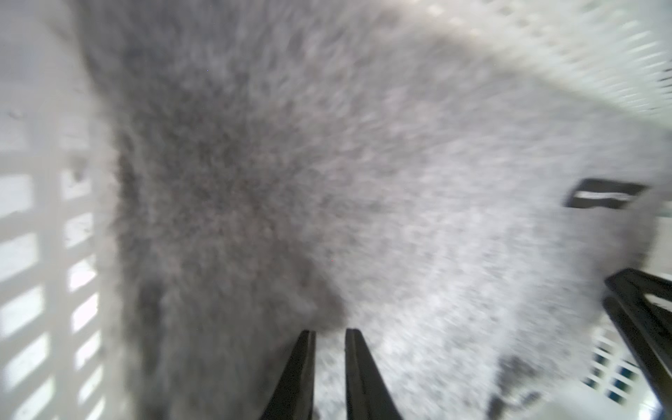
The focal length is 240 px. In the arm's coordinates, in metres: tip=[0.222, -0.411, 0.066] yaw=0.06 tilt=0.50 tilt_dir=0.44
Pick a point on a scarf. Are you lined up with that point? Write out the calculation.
Scarf: at (327, 164)
Where the gripper would land: (332, 338)
Offset right in the picture ~ 0.002 m
Offset up in the picture ~ 0.065 m
Picture right, in the arm's axes = (cos(yaw), sin(yaw)) = (cos(0.06), sin(0.06)) = (0.998, 0.060)
Picture up, in the arm's axes = (-sin(yaw), cos(yaw)) = (-0.060, 0.998)
Move = offset right * picture right + offset up * picture up = 0.002 * (0.998, 0.060) + 0.065 * (-0.060, 0.998) = (-0.002, 0.065) m
Target = tip + move = (0.222, -0.411) + (-0.002, 0.065) = (0.220, -0.346) m
Distance to move = sqrt((-0.002)**2 + 0.065**2) = 0.065 m
Lined up (within 0.02 m)? 0.065 >= 0.02, so no
